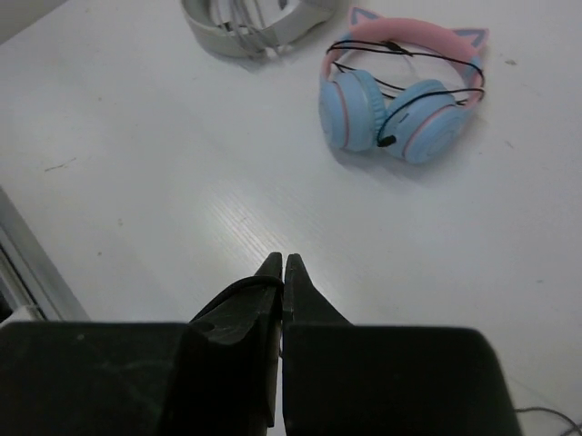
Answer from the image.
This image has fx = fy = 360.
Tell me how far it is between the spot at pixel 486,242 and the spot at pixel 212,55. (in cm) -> approximately 40.9 cm
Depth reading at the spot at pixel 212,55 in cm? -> approximately 48.0 cm
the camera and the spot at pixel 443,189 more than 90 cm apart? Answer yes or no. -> no
